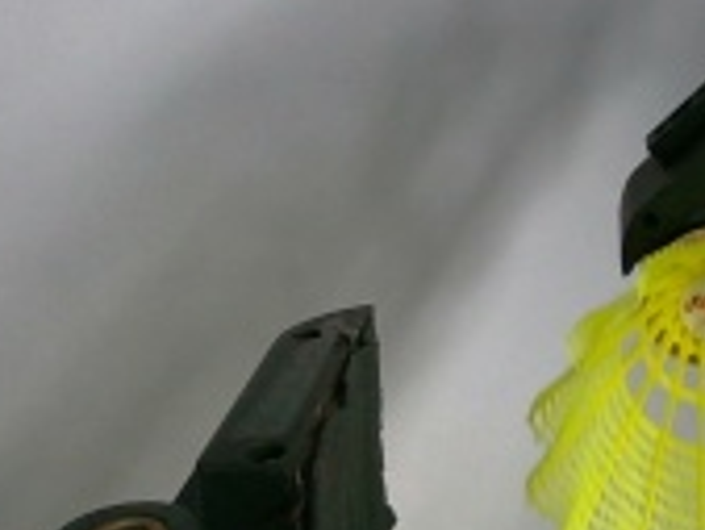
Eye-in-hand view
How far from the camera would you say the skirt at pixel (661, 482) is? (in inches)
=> 5.0
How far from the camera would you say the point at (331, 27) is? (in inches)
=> 11.2
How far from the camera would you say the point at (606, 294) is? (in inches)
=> 11.4
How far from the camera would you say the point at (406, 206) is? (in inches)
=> 10.7
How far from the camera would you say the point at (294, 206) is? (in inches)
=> 10.1
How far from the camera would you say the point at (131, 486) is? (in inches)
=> 8.4
